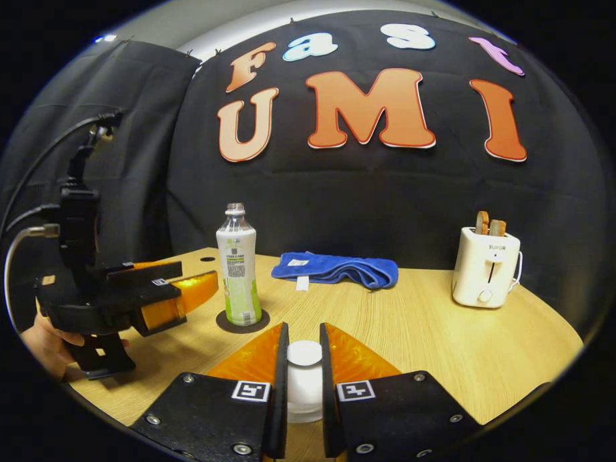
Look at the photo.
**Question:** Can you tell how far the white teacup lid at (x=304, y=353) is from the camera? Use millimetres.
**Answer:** 111

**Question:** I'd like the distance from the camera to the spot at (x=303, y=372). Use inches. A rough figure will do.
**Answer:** 4

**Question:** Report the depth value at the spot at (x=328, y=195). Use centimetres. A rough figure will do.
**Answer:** 61

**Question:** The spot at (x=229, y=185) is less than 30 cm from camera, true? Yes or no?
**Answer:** no

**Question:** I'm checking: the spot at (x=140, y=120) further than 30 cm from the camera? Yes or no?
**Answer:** yes

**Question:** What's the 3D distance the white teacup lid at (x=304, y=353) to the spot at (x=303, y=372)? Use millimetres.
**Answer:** 17

